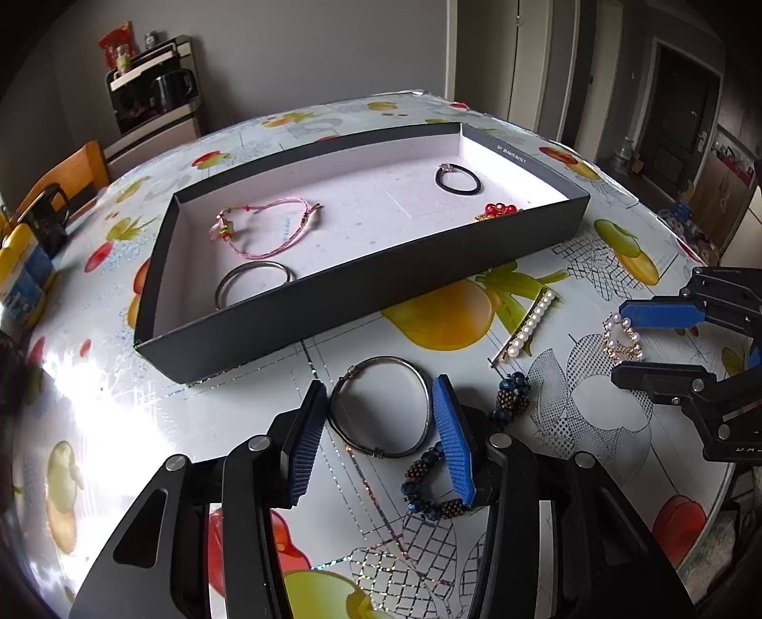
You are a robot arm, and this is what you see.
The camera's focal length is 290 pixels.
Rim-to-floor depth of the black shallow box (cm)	4
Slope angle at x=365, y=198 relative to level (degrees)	0
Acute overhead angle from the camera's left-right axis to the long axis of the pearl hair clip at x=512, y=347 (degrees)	44
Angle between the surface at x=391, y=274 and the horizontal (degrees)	89
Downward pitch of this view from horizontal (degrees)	52
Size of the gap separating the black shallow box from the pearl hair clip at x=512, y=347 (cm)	3
